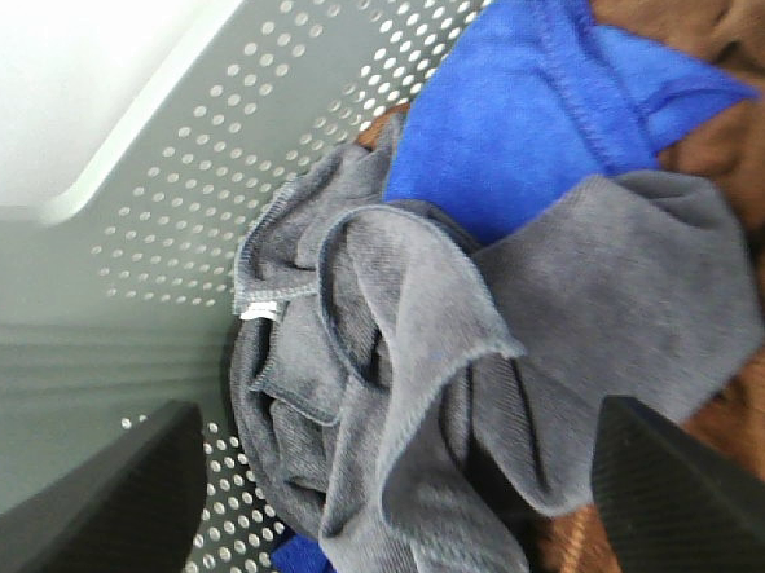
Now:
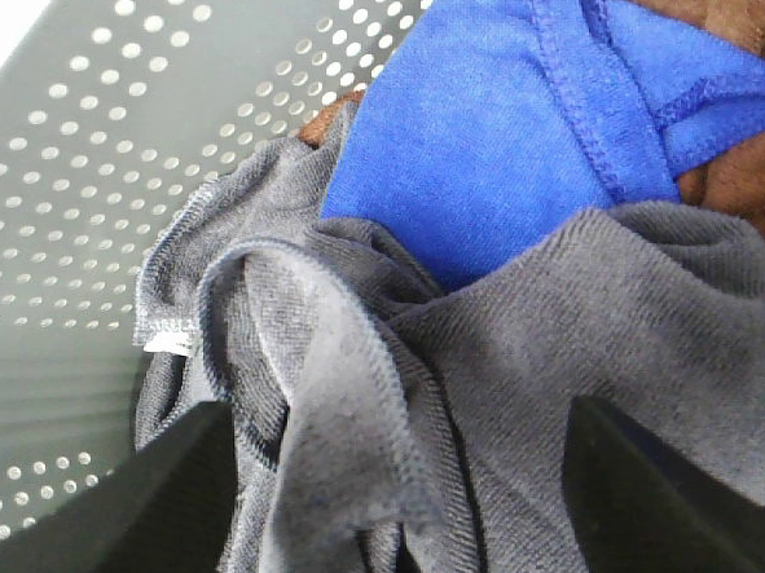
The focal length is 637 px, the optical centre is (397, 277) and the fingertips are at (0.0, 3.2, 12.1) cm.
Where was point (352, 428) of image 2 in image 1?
[453, 313]
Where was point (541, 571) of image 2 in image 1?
[577, 432]
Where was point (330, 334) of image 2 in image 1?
[423, 264]
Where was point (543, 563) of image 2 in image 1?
[577, 427]
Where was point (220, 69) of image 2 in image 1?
[306, 91]
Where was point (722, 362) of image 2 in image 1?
[695, 273]
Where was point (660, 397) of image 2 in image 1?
[653, 300]
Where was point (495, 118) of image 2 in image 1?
[516, 118]
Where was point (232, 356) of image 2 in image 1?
[337, 299]
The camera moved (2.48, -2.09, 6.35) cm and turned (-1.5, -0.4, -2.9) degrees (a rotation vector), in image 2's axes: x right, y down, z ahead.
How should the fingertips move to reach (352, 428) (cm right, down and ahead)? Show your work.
Same point in image 1: (453, 313)
Lens distortion: small
Without the rotation = (453, 313) rotated by (1.5, 0.4, 2.9) degrees = (456, 299)
Disparity in y = 299 - 428 = -129 px
Pixels from centre = 299 - 277 = 22 px
Depth = (focal length * move down - pixels from centre * move ahead) / disparity = (637 * (-2.09) - 22 * 6.35) / (-129) = (-1331.33 - 139.7) / (-129) = -1471.03 / (-129) = 11.4 cm
Right of the camera = (x - centre x) * depth / focal length = (352 - 397) * 11.4 / 637 = -0.8 cm
Down from the camera = (y - centre y) * depth / focal length = (428 - 277) * 11.4 / 637 = 2.7 cm
From the fingertips = (right, down, depth) - fingertips = (-0.8, 2.7, 11.4) - (0.0, 3.2, 12.1) = (-0.8, -0.5, -0.7) cm
Between the fingers? yes
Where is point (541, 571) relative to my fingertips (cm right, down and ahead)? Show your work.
Same point in image 1: (577, 432)
Lens distortion: small
Without the rotation = (577, 432) rotated by (1.5, 0.4, 2.9) degrees = (573, 424)
Disparity in y = 424 - 571 = -147 px
Pixels from centre = 424 - 277 = 147 px
Depth = (focal length * move down - pixels from centre * move ahead) / disparity = (637 * (-2.09) - 147 * 6.35) / (-147) = (-1331.33 - 933.45) / (-147) = -2264.78 / (-147) = 15.4 cm
Right of the camera = (x - centre x) * depth / focal length = (541 - 397) * 15.4 / 637 = 3.5 cm
Down from the camera = (y - centre y) * depth / focal length = (571 - 277) * 15.4 / 637 = 7.1 cm
From the fingertips = (right, down, depth) - fingertips = (3.5, 7.1, 15.4) - (0.0, 3.2, 12.1) = (3.5, 3.9, 3.3) cm
Between the fingers? no
